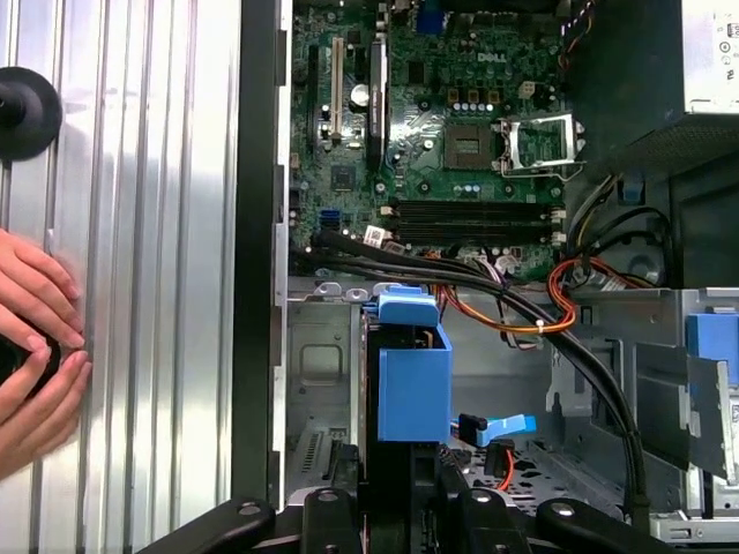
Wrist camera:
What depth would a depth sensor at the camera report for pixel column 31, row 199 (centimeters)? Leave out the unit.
40.4
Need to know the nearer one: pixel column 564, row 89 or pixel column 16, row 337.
pixel column 16, row 337
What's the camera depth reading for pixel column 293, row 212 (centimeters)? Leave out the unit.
38.5
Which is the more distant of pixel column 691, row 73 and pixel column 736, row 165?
pixel column 736, row 165
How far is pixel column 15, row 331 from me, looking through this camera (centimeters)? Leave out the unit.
33.9
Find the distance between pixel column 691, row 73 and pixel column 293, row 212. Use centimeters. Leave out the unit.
28.8
